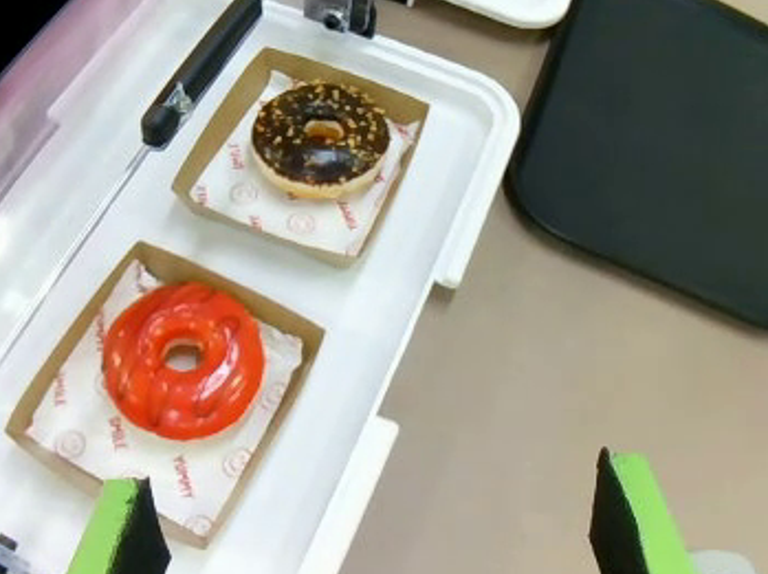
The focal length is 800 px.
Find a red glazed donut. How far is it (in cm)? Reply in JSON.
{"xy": [174, 403], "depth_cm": 41.9}
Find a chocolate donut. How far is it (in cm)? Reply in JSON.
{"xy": [322, 133], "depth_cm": 53.4}
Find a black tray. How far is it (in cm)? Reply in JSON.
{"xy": [674, 146], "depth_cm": 59.3}
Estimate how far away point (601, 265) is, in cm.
52.9
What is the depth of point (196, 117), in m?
0.565
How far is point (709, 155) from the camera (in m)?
0.593
